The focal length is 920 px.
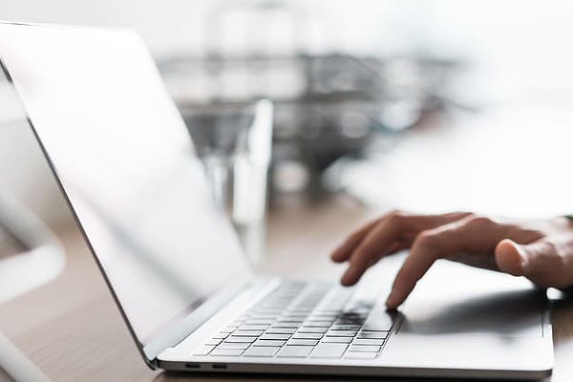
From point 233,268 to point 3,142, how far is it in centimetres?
52

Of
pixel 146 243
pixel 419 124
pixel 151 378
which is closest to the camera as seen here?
pixel 151 378

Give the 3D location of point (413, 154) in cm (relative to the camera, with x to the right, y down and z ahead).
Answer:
(35, -10, 251)

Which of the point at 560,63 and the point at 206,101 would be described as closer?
the point at 206,101

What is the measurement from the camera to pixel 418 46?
5.41 meters

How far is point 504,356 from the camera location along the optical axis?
1.73ft

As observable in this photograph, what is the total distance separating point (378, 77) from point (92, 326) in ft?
5.74

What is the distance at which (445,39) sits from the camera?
5.41 meters

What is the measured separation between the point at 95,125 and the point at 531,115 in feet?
14.3

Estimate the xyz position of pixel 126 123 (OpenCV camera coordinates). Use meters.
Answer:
(-0.13, -0.05, 0.73)

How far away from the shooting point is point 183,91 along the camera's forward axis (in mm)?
1769

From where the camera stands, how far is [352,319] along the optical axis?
25.5 inches

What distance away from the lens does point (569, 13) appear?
543 cm

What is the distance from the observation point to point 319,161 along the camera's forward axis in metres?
1.73

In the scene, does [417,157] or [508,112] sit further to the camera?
[508,112]

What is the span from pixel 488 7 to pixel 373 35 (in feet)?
2.80

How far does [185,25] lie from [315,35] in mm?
1343

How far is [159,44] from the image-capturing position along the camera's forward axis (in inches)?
92.6

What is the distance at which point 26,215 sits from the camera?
1049 millimetres

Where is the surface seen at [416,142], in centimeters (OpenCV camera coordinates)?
(41, -15, 285)

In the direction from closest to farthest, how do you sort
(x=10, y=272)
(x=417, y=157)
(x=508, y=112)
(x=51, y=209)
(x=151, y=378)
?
(x=151, y=378)
(x=10, y=272)
(x=51, y=209)
(x=417, y=157)
(x=508, y=112)

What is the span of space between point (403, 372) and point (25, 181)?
90 cm

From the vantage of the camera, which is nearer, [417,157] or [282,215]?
[282,215]
